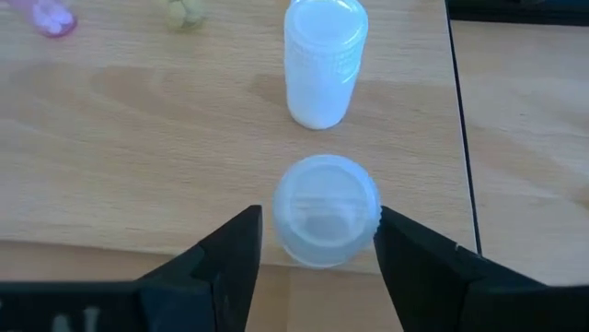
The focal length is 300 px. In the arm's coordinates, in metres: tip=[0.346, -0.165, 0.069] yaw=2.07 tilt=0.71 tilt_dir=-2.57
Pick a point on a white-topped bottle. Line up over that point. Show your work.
White-topped bottle: pixel (328, 212)
Spot straight below the gripper: (322, 212)
Error right in the picture: about 0.001 m
Error up in the picture: about -0.002 m
Picture right, in the arm's axes = (cos(yaw), sin(yaw)) = (cos(2.07), sin(2.07)) = (-0.479, 0.878)
Picture up, in the arm's axes = (-sin(yaw), cos(yaw)) = (-0.878, -0.479)
Move = error right * picture right + error up * picture up = 0.001 * (-0.479, 0.878) + (-0.002) * (-0.878, -0.479) = (0.001, 0.002) m
Target = tip + move = (0.346, -0.165) + (0.001, 0.002) = (0.347, -0.163) m
Distance to move = sqrt(0.001^2 + 0.002^2) = 0.002 m
Lined up to begin with (within 0.02 m)? 0.002 < 0.02, so yes
